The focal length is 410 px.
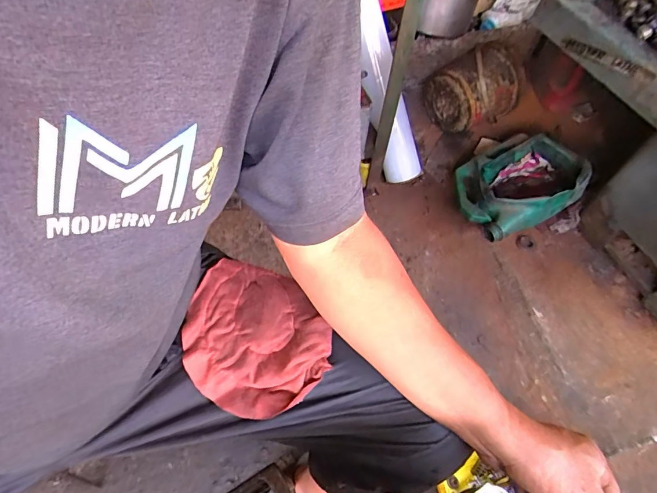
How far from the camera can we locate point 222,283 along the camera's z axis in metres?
0.417

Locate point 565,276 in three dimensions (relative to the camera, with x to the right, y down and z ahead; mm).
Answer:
(545, 70, 931)

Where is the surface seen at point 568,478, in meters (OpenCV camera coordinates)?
(0.180, 0.174, 0.303)

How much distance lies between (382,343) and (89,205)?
0.238m

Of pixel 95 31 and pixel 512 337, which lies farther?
pixel 512 337

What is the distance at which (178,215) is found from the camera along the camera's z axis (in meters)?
0.270

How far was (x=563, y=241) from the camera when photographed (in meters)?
0.980

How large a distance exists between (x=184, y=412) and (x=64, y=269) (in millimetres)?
204

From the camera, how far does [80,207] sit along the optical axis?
22.3 cm

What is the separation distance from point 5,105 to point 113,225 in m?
0.093

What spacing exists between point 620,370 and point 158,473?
0.928 metres

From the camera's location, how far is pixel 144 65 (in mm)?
196

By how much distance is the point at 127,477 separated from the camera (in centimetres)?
72.2

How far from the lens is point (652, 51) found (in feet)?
1.322

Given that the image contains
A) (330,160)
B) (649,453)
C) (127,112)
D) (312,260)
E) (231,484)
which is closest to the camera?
(127,112)

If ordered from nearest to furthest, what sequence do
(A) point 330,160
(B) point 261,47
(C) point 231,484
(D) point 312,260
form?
(B) point 261,47, (A) point 330,160, (D) point 312,260, (C) point 231,484

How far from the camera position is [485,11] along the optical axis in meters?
1.232

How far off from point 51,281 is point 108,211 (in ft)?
0.156

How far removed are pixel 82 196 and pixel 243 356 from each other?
214mm

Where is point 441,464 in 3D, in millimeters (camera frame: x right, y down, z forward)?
(98, 189, 351)

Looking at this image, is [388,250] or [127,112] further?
[388,250]

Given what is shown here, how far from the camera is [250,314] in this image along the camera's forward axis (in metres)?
0.390

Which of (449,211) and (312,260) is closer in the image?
(312,260)
